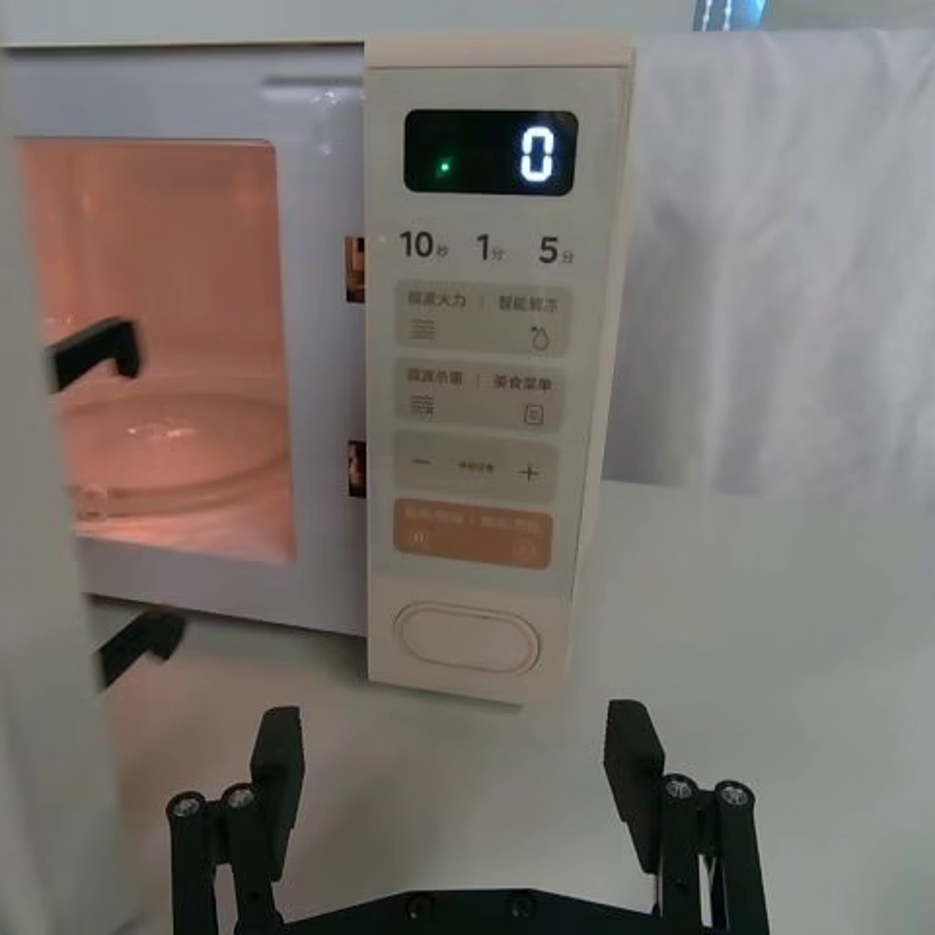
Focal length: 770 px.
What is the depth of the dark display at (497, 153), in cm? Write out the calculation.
Real size ≈ 5.2 cm
Edge pixels: (406, 153), (575, 153)
Size in pixels = 575 − 406 = 169 px
Depth = focal length × real size ÷ size in pixels = 770 × 5.2 ÷ 169 = 23.7 cm
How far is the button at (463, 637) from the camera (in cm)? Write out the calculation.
Real size ≈ 5.7 cm
Edge pixels: (393, 628), (538, 647)
Size in pixels = √((538 − 393)² + (647 − 628)²) = 146 px
Depth = focal length × real size ÷ size in pixels = 770 × 5.7 ÷ 146 = 30.1 cm
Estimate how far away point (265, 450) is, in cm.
45.2
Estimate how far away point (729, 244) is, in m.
0.565
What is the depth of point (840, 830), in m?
0.273
